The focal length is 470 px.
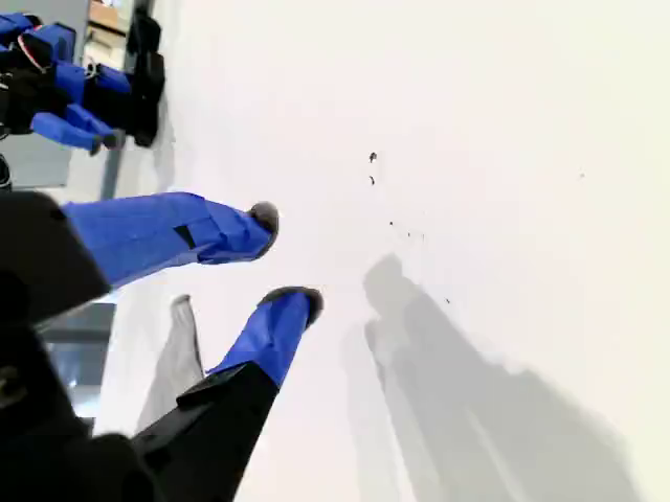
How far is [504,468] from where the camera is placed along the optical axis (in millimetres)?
103

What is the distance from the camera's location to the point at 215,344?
0.846ft

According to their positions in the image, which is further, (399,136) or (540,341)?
(399,136)

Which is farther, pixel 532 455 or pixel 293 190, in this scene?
pixel 293 190

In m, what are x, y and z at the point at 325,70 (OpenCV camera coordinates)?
(-0.005, -0.072, 0.189)

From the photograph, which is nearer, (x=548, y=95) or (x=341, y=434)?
(x=548, y=95)

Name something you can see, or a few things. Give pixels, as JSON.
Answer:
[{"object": "towel", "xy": [178, 355]}]

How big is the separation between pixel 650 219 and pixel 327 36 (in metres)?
0.147

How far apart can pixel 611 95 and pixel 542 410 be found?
0.064m

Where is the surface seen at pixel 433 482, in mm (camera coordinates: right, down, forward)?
(24, 58, 118)

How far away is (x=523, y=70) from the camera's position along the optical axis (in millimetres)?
111

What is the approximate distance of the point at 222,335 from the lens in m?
0.250

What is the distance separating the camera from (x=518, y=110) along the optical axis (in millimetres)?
110

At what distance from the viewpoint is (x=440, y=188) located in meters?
0.127

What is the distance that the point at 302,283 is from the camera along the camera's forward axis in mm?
183

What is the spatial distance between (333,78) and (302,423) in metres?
0.129

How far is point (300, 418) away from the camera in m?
0.173

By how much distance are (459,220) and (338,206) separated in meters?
0.057
